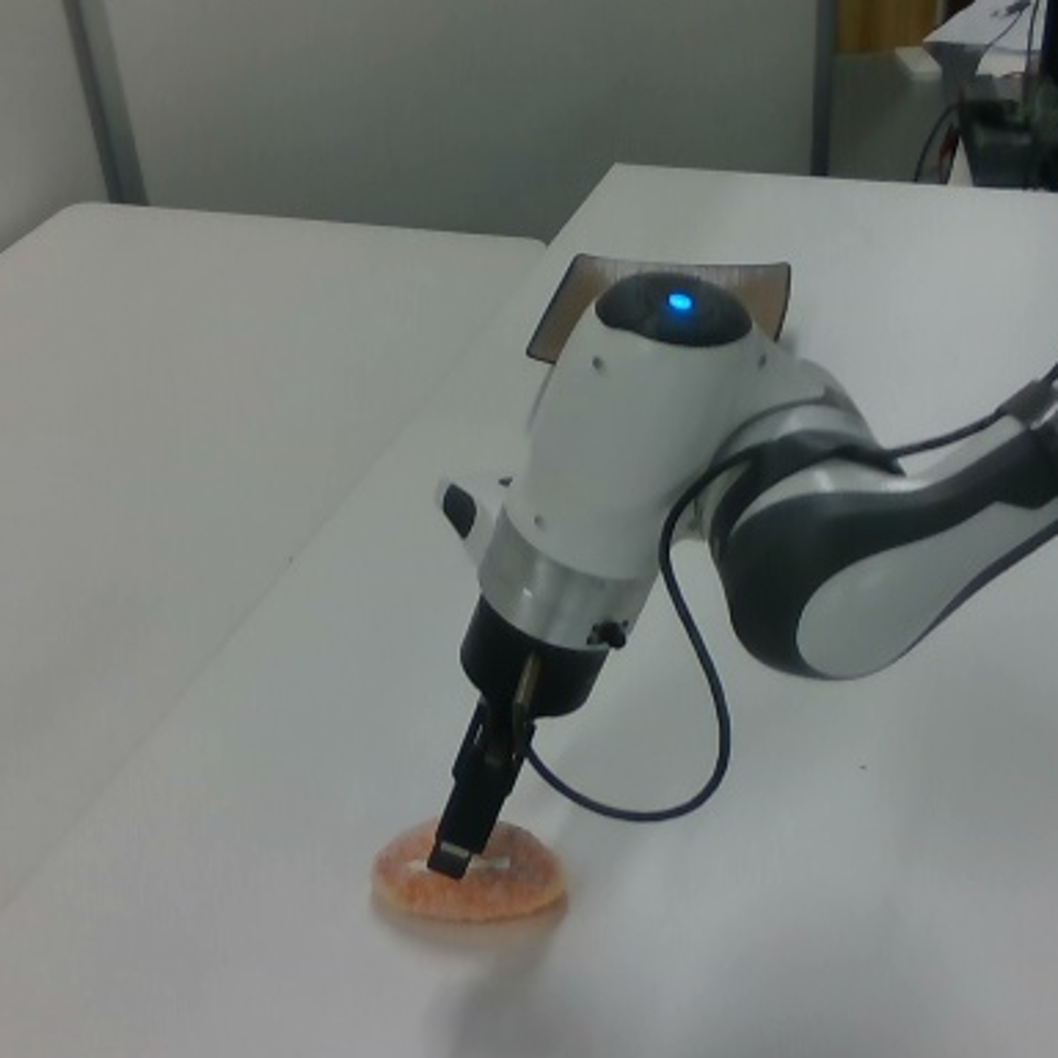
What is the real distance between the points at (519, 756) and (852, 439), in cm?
25.1
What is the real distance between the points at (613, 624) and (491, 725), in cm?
9.2
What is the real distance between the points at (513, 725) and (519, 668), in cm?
3.7
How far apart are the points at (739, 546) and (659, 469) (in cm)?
5.1
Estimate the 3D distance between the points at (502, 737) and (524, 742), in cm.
2.3
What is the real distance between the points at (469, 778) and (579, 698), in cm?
7.2
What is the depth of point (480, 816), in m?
0.868
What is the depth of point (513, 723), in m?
0.873
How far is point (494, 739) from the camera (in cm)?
87.6
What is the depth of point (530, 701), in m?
0.864
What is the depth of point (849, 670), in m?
0.759
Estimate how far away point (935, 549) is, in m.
0.733
